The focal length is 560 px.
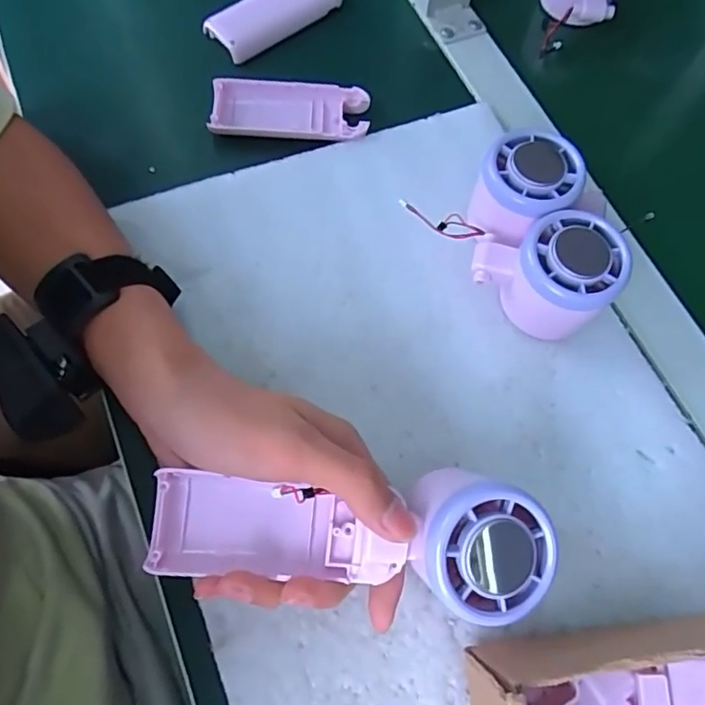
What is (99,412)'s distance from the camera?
0.521 metres

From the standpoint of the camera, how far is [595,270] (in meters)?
0.279

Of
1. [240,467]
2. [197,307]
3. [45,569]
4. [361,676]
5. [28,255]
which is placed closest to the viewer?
[240,467]

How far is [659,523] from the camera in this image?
29.1 centimetres

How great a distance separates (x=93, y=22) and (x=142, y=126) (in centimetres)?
18.4

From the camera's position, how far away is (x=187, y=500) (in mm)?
243

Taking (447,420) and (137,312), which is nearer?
(137,312)

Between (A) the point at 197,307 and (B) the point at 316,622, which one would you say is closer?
(B) the point at 316,622

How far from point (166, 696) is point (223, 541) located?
21.9cm

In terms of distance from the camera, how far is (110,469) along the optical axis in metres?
0.496

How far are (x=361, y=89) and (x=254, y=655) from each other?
0.345 m

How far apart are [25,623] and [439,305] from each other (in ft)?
1.021

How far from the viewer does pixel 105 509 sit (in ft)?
1.453

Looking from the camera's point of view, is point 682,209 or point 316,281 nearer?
point 316,281

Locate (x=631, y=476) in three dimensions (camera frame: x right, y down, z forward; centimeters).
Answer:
(15.0, 6.6, 29.9)

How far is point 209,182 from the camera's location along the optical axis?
1.171 feet

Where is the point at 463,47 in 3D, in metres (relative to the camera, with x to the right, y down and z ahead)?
(0.087, -0.239, 0.431)

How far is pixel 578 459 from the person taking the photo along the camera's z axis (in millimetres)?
302

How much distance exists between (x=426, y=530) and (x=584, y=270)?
153 mm

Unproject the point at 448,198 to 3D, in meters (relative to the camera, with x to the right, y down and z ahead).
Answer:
(0.055, -0.089, 0.320)

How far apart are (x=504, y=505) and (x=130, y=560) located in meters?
0.303

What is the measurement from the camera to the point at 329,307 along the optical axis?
0.332m

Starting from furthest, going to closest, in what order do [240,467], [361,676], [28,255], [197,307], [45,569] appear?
1. [45,569]
2. [197,307]
3. [28,255]
4. [361,676]
5. [240,467]
